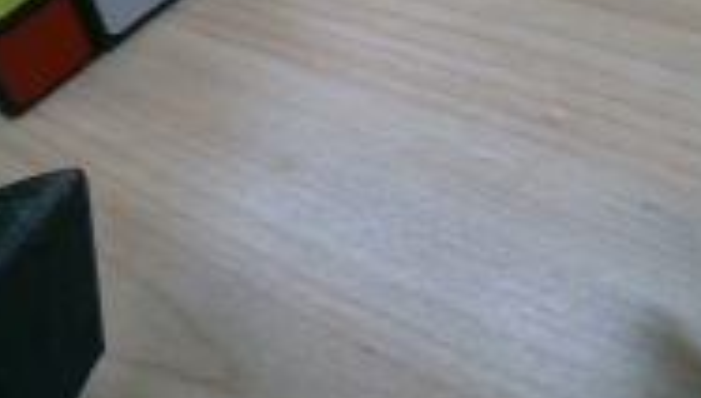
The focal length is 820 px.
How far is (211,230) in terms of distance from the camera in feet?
0.39

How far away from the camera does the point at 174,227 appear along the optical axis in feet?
0.39

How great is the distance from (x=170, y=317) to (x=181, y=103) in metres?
0.04

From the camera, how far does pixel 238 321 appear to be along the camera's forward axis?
0.365 ft

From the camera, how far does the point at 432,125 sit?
12.6 centimetres

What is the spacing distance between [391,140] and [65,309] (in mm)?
58

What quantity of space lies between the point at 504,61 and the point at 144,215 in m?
0.06

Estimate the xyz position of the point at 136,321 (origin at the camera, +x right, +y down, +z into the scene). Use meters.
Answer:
(-0.029, 0.017, 0.112)

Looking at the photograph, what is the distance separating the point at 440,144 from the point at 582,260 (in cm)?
2.7

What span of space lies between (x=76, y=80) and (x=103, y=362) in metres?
0.05

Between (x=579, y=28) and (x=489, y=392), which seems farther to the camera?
(x=579, y=28)

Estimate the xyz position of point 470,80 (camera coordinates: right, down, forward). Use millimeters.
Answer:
(19, -19, 130)

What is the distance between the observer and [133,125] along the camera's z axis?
0.13m

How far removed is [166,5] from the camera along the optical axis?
0.14 metres

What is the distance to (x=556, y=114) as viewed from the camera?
0.415 feet

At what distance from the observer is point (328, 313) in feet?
0.37

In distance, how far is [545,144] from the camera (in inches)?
4.88

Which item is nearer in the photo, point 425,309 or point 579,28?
point 425,309

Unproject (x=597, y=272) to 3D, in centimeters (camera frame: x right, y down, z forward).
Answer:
(3.4, 1.0, 11.4)

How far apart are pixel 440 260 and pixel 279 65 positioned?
4.3 centimetres
